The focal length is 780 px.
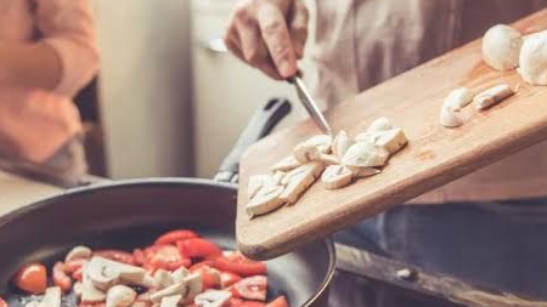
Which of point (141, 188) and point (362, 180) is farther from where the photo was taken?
point (141, 188)

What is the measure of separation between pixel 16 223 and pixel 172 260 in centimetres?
20

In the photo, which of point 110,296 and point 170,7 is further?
point 170,7

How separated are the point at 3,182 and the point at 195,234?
454 millimetres

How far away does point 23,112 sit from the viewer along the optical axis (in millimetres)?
1556

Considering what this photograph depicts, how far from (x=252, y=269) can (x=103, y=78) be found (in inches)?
76.2

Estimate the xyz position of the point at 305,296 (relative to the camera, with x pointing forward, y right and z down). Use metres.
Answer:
(0.90, 0.04, 0.17)

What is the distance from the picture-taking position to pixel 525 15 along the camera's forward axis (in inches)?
43.6

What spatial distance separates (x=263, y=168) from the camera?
91 cm

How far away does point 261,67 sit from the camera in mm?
1029

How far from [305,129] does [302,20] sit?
150mm

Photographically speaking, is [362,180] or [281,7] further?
[281,7]

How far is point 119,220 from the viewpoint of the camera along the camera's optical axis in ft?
3.48

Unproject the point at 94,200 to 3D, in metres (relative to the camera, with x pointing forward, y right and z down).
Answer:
(1.04, -0.24, 0.06)

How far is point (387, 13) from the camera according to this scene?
1139 millimetres

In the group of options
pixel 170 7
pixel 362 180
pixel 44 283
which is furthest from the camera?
pixel 170 7

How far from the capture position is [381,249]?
119cm

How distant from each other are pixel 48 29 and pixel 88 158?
1.39 meters

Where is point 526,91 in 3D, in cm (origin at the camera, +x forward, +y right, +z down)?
(81, 26, -6)

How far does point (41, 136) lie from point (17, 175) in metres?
0.28

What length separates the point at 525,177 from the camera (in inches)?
43.7

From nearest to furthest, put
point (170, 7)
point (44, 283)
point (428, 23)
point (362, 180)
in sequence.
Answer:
1. point (362, 180)
2. point (44, 283)
3. point (428, 23)
4. point (170, 7)

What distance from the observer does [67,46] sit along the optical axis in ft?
4.91
